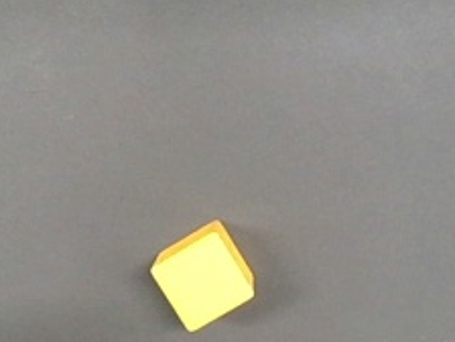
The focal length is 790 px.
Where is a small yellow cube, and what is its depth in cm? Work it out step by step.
Location: (206, 277)
Edge pixels: (182, 241), (226, 312)
Size in the image = sqrt((226 - 182)**2 + (312 - 241)**2) = 84 px
Physical size ~ 5.5 cm
Depth = focal length * physical size / size in the image = 790 * 5.5 / 84 = 51.7 cm
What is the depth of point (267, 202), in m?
0.550
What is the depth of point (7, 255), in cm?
56.9
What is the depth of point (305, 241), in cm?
55.3
